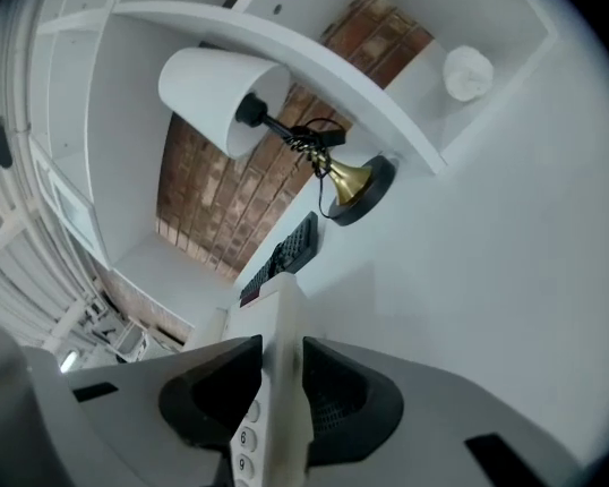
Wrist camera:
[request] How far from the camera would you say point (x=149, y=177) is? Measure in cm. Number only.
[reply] 40.3
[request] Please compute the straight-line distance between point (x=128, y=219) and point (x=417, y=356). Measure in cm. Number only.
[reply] 73.1
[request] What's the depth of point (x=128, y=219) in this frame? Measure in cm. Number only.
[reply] 39.3
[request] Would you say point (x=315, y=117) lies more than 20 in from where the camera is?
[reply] no
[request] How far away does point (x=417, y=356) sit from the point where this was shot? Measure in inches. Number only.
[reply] 3.5
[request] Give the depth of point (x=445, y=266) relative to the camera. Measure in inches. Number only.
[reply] 4.3
